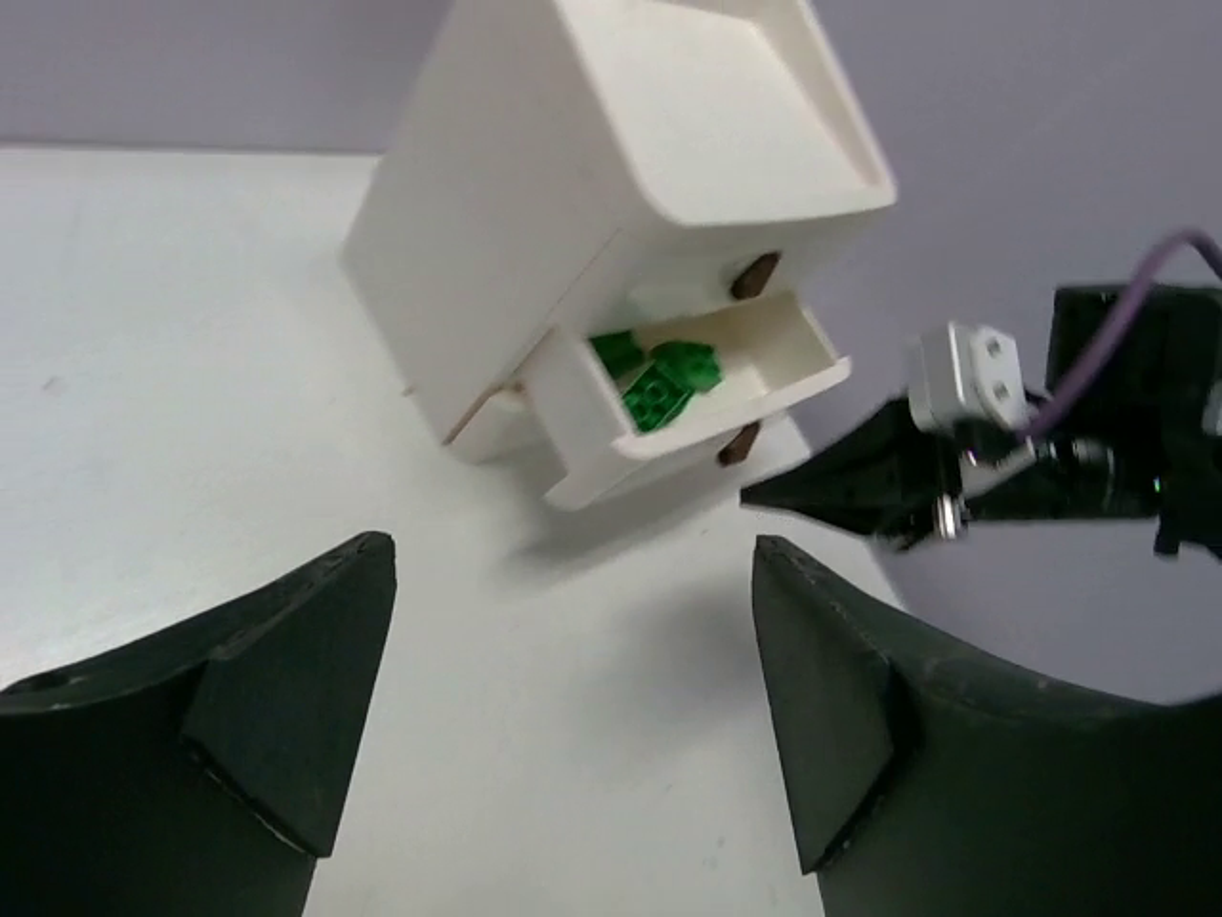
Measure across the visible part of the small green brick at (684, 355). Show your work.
Real size ≈ 5.1 cm
Opposite edges: (666, 342), (720, 381)
Apparent size = √((720 - 666)² + (381 - 342)²) = 67 px
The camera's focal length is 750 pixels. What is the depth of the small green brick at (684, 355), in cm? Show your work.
Depth = focal length · real size / apparent size = 750 · 5.1 / 67 = 57.1 cm
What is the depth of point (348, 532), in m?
0.463
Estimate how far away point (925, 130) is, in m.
0.665
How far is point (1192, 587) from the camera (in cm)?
61.3
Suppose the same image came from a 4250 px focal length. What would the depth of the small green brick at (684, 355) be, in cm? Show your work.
Depth = focal length · real size / apparent size = 4250 · 5.1 / 67 = 323.5 cm
